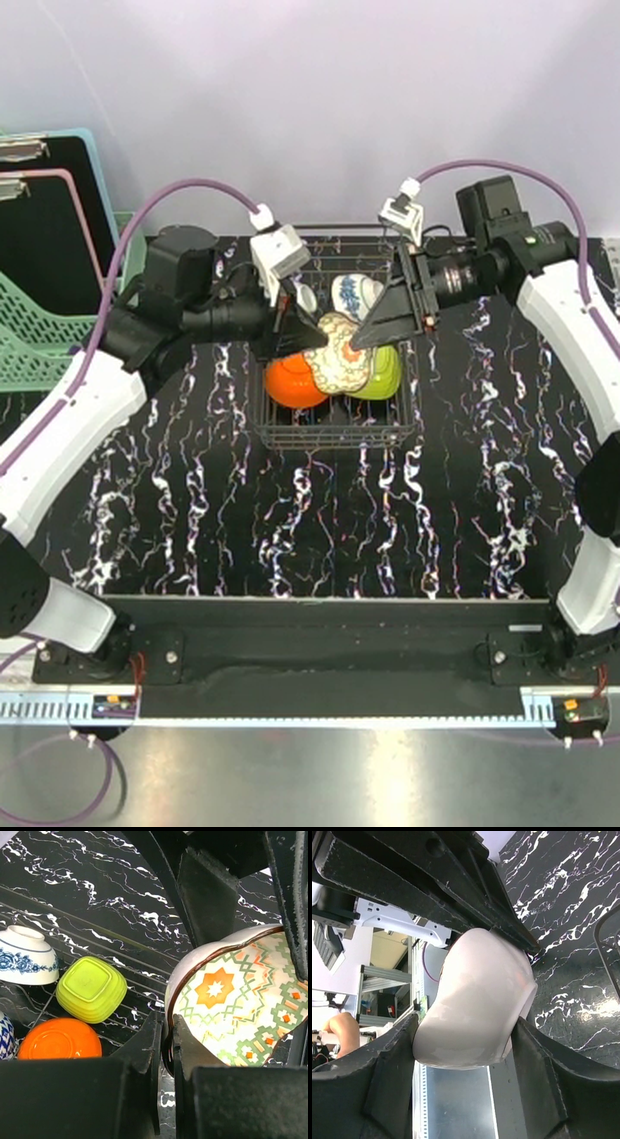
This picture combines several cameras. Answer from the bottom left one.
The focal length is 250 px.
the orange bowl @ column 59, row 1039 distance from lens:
346 mm.
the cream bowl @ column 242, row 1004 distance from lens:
164 mm.
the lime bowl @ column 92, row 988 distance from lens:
382 mm.
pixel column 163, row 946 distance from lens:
499 mm.
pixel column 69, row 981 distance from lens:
384 mm.
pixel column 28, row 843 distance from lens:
567 mm.
